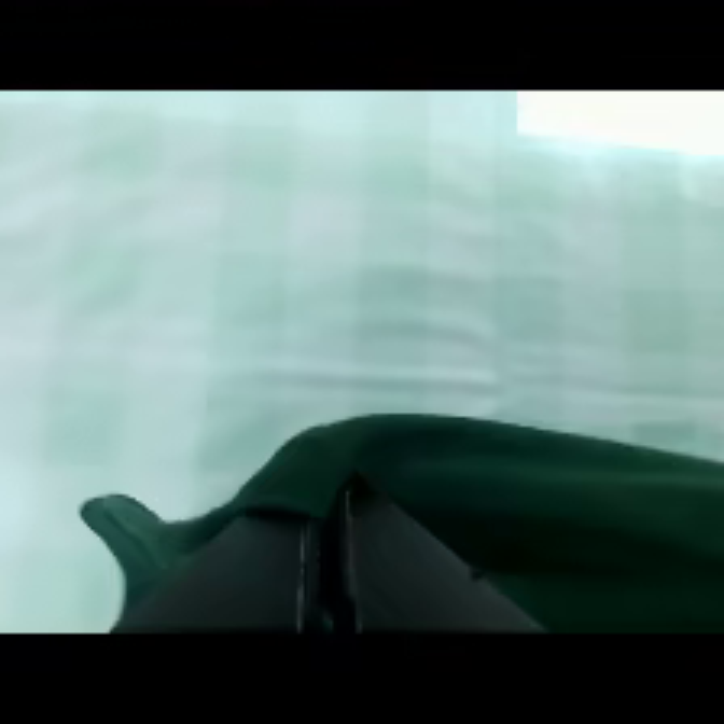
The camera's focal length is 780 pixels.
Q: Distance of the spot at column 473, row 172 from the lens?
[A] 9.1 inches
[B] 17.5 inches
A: [B]
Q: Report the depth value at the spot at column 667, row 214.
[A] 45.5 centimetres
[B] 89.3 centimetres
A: [A]
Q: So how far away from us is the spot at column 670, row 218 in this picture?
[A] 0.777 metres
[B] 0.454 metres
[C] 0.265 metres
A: [B]
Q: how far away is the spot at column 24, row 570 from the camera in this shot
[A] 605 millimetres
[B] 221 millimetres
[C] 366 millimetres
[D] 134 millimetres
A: [C]
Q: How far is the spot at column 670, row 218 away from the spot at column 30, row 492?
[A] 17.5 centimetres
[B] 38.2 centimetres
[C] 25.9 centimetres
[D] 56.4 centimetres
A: [B]
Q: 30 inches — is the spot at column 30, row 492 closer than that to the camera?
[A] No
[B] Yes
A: [B]
